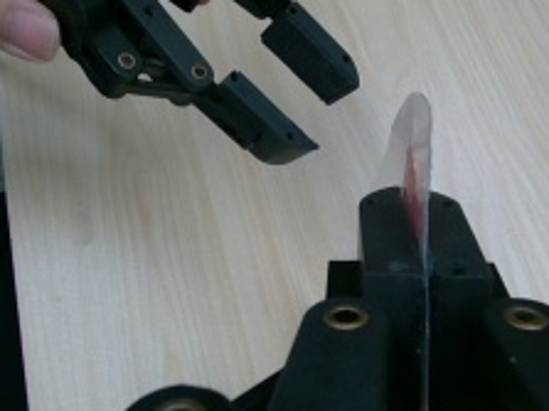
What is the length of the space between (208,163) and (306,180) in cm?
5.9

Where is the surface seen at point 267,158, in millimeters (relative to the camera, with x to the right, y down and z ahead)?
(-2, -17, 199)

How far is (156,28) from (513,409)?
15.2 centimetres

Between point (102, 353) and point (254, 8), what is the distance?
0.608 ft

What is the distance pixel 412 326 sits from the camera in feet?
0.258

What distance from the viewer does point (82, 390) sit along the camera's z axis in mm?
280

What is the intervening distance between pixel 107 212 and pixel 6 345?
11.8cm

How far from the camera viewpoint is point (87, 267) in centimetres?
30.4

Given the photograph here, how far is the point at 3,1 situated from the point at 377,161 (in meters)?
0.211

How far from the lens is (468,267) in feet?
0.255

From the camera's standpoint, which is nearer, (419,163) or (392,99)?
(419,163)

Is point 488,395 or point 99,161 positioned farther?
point 99,161

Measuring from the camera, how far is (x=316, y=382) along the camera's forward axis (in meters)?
0.060

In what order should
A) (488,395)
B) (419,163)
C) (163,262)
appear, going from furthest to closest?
(163,262), (419,163), (488,395)

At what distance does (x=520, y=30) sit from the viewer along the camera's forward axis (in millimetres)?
356

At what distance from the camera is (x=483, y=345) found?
0.070 m

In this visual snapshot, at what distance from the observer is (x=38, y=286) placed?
301 mm

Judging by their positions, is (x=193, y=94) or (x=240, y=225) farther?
(x=240, y=225)

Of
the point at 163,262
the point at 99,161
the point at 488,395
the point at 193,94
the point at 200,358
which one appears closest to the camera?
the point at 488,395

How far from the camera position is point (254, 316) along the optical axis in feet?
0.950

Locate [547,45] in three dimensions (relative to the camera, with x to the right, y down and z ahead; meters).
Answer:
(0.193, -0.114, 0.351)

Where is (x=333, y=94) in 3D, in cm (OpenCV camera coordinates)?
(2.5, -4.6, 21.8)

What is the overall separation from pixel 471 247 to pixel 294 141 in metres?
0.111
